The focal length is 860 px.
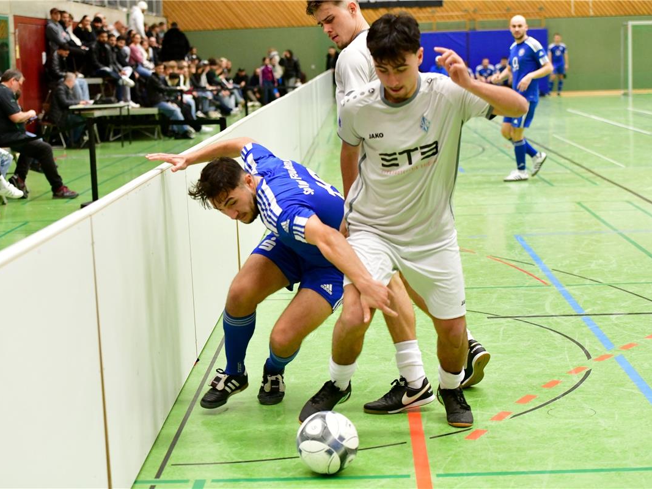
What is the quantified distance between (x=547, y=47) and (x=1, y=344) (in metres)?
35.1

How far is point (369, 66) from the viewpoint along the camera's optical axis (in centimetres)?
465

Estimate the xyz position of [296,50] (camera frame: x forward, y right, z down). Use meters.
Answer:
(38.02, -1.32, -8.57)

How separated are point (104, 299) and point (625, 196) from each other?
8736 mm

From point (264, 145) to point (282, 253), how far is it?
434cm

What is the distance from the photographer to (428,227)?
12.9 ft

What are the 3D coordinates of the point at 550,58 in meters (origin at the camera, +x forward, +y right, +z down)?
(33.45, 8.71, -7.21)

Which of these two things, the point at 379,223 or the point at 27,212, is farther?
the point at 27,212

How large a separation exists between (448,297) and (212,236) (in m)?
2.27

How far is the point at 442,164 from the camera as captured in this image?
3.89m

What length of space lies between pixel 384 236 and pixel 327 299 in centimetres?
51

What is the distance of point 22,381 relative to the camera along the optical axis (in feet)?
7.84

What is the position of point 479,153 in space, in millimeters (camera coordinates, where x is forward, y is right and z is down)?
(15823, 2814, -1665)

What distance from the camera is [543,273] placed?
7166 mm

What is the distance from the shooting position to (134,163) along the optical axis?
14829 mm

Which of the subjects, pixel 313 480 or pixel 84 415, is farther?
pixel 313 480

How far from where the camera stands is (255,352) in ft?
17.8

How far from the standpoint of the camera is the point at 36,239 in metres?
2.60

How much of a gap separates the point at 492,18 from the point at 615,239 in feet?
95.2

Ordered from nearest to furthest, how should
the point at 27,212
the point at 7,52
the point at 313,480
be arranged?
the point at 313,480
the point at 27,212
the point at 7,52

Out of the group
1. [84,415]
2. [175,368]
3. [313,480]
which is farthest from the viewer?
[175,368]

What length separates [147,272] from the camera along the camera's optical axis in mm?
3959

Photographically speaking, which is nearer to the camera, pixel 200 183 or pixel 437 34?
pixel 200 183
